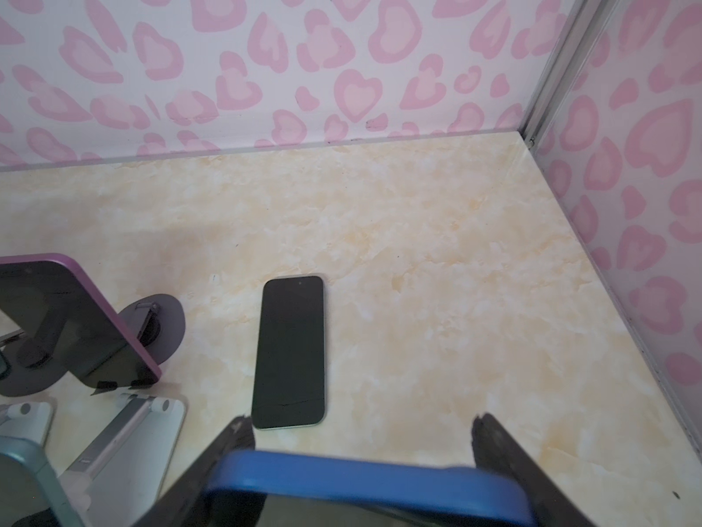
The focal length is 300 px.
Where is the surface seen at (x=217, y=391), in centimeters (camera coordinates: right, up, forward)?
(-13.3, -11.9, 29.8)

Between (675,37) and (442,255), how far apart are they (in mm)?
314

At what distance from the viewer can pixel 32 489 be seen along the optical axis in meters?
0.163

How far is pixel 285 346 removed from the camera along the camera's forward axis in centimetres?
30.8

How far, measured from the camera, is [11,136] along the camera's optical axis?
0.471 meters

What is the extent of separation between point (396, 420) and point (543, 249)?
0.875 ft

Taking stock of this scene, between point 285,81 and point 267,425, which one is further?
point 285,81

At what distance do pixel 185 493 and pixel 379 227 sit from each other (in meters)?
0.346

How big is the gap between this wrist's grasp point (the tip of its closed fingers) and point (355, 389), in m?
0.209

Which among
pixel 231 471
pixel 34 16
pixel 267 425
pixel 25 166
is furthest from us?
pixel 25 166

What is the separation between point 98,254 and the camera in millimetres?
389

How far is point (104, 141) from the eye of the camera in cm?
48.8

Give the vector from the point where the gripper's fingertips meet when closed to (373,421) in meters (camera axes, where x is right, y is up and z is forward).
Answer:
(0.020, -0.089, 0.183)

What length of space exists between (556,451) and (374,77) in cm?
47.2

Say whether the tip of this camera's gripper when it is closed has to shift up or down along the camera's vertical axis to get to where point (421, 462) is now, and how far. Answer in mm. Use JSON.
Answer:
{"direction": "down", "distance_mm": 115}

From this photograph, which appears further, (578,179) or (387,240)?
(578,179)

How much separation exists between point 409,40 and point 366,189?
0.632ft

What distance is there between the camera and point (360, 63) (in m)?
0.417

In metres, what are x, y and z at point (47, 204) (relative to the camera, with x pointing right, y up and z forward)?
(-0.434, 0.078, 0.436)

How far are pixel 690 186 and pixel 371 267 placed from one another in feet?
1.121

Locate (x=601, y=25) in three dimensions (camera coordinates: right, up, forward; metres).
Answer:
(0.318, 0.283, 0.365)

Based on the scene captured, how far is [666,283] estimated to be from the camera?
322 mm

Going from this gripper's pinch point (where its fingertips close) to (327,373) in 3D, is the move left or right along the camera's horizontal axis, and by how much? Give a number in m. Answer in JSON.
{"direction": "left", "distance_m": 0.025}

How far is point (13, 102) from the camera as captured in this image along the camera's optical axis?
0.433 metres

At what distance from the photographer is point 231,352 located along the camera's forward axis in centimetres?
31.7

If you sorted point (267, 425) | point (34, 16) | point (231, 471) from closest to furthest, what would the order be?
point (231, 471), point (267, 425), point (34, 16)

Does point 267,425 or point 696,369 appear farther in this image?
point 696,369
